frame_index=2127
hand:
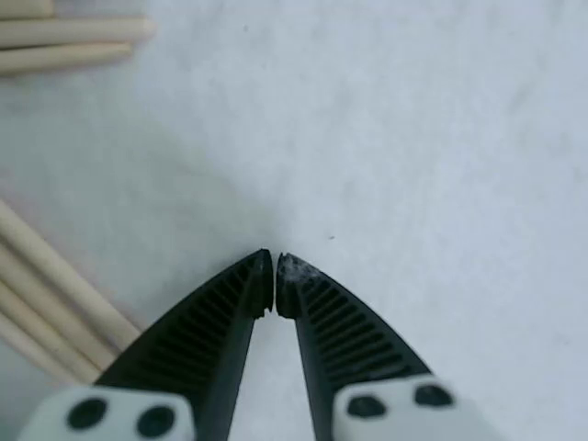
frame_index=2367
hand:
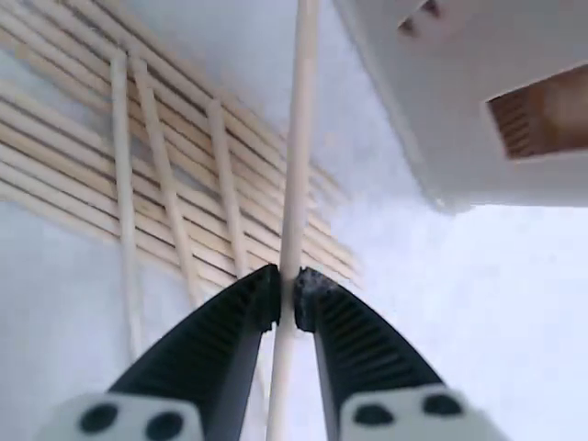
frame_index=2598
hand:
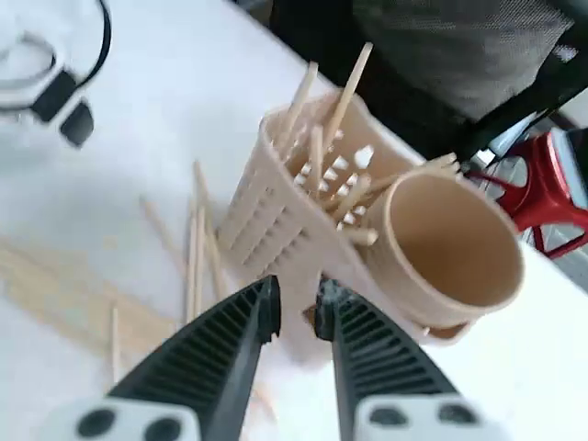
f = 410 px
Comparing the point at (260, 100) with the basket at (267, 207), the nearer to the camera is the basket at (267, 207).
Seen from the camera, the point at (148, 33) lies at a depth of 431 mm.
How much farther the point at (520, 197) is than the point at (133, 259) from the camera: 889 mm.
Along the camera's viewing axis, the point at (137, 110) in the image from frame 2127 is 122 mm out.
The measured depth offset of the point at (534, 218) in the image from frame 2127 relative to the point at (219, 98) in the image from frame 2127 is 30 mm.
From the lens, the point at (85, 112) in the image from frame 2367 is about 158 mm away.
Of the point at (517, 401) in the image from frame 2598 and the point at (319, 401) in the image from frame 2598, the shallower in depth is the point at (319, 401) in the image from frame 2598.
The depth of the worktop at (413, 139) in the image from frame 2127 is 140 mm.
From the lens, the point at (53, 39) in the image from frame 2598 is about 384 mm away.
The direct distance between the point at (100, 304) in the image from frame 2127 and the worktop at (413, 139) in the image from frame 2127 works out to 114 mm.
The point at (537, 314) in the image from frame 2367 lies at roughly 226 mm from the camera.
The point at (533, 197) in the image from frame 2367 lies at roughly 155 mm from the camera.
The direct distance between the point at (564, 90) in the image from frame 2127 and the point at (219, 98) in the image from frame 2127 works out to 120 mm.
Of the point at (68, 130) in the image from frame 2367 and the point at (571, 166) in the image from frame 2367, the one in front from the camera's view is the point at (571, 166) in the image from frame 2367.
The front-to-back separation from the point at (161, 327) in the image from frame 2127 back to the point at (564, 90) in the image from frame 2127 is 50 mm.
